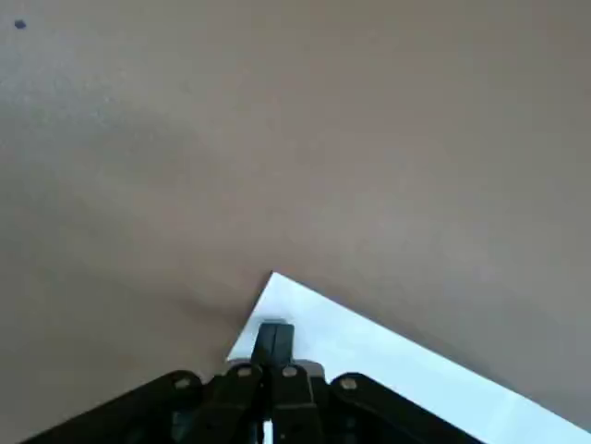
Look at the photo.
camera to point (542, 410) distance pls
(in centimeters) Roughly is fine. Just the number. 18
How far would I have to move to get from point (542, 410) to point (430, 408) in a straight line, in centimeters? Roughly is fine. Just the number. 6
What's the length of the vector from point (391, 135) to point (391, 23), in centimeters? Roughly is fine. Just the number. 5
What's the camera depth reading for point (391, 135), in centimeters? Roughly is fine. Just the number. 16
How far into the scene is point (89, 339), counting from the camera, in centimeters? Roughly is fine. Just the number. 15
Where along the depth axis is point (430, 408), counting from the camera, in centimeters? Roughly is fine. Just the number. 17
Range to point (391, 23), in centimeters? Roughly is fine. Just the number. 16
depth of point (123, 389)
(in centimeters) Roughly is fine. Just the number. 15
